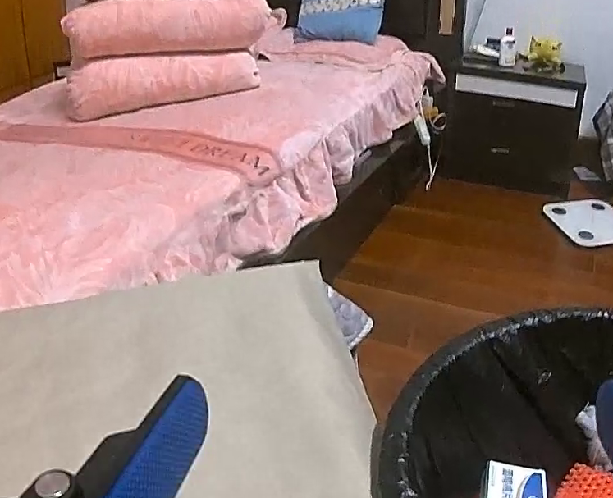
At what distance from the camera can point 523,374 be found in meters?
0.418

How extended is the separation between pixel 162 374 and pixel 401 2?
6.506ft

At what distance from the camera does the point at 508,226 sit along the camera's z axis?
158.4 cm

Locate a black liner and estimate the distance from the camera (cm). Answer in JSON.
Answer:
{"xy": [399, 448], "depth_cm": 32.4}

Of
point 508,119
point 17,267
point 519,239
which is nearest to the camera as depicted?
point 17,267

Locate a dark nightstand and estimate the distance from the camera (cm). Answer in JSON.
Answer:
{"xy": [518, 120], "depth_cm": 167.6}

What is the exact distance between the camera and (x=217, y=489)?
0.329m

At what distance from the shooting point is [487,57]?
1.801 metres

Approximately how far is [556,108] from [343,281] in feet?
3.246

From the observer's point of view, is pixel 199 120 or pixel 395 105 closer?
pixel 199 120

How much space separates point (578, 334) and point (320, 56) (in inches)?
64.42

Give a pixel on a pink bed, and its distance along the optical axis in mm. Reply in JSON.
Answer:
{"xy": [87, 194], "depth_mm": 921}

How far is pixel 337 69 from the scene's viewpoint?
1708 millimetres

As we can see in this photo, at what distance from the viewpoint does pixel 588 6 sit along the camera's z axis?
1.638 m

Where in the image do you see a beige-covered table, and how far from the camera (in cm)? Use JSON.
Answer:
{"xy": [70, 390], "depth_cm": 42.1}

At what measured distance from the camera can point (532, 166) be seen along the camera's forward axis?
172.9cm

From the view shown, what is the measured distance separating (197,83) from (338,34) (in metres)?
0.751

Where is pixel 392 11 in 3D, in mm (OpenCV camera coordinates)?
(338, -1028, 1987)

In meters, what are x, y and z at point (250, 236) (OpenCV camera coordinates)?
(-0.112, -0.024, 1.005)

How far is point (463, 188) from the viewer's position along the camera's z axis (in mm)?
1844
